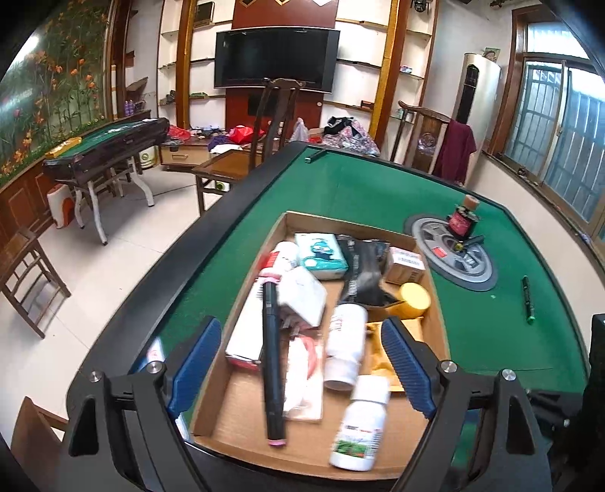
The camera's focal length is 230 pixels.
far object point (124, 164) vs point (148, 288): Point (124, 164).
distance the cardboard box at (242, 299) to the desk at (378, 189): 0.442 m.
distance from camera to the cardboard box at (242, 299): 0.210 m.
point (171, 286) depth (from camera): 0.240 m.
the desk at (378, 189)/point (329, 198) closer to camera: Point (329, 198).
point (165, 115) depth: 2.127 m.
depth to point (468, 95): 1.198 m.
camera range to point (375, 312): 0.229 m.
